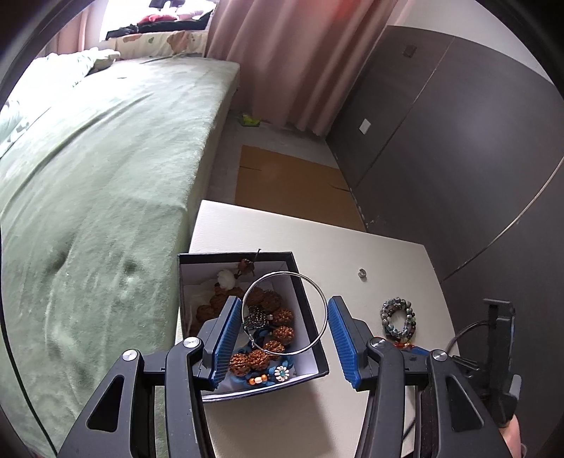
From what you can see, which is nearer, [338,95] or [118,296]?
[118,296]

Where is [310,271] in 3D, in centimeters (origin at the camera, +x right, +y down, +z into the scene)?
(3.4, 3.4, 27.4)

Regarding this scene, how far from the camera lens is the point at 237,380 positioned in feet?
0.498

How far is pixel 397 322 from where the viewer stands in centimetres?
27.1

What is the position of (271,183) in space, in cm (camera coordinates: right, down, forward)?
(-6.0, -31.2, 107.2)

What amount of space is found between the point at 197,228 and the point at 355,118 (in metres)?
1.433

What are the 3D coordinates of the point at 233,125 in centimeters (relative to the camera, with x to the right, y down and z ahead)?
(-35.3, -83.3, 132.5)

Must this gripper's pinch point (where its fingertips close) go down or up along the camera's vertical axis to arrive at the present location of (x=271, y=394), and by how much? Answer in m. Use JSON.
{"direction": "down", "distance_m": 0.107}

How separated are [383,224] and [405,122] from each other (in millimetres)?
542

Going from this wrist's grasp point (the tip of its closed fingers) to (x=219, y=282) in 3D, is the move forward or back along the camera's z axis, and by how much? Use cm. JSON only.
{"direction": "forward", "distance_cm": 5.9}

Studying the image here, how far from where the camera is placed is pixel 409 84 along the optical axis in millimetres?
760

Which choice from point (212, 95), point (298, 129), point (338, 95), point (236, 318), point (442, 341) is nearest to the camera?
point (236, 318)

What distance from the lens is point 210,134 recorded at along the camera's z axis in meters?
0.434

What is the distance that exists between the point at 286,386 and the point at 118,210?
0.277m

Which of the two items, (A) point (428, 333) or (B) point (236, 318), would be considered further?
(A) point (428, 333)

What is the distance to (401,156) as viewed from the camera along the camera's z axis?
2.862 feet

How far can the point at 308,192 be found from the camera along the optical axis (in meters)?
1.122

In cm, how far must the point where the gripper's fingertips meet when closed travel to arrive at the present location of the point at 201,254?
8.2

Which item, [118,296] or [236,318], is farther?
[118,296]

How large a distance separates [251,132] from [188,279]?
1.412 meters

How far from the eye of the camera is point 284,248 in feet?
0.923

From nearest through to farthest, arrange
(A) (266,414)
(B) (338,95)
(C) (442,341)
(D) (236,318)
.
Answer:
1. (D) (236,318)
2. (A) (266,414)
3. (C) (442,341)
4. (B) (338,95)

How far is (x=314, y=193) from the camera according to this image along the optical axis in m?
1.136

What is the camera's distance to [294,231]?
30.3 cm

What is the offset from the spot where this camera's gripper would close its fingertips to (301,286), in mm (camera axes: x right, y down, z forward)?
(16, 1, 56)

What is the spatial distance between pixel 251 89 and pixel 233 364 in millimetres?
1560

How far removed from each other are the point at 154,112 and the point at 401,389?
0.616 meters
